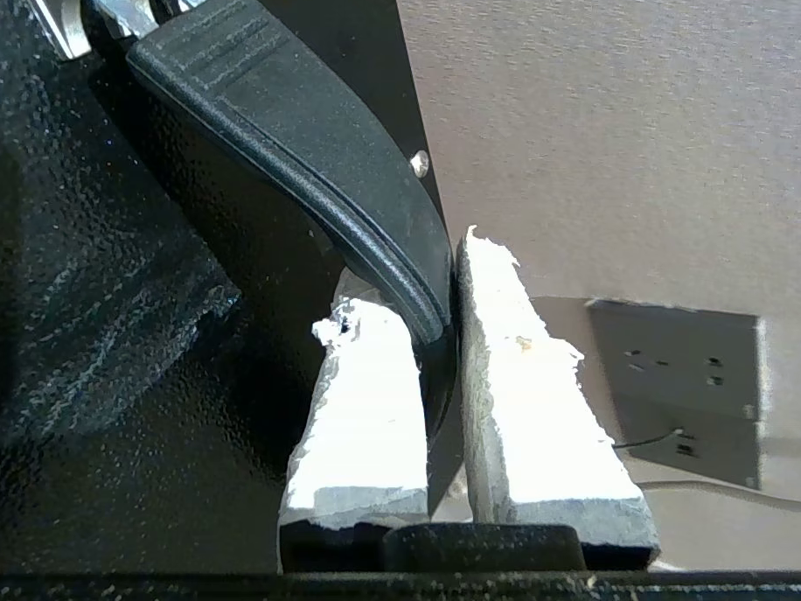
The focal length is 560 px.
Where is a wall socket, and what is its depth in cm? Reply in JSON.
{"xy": [679, 354], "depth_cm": 33.8}
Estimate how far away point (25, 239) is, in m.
0.101
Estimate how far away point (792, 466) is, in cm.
36.0
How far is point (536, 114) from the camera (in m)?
0.282
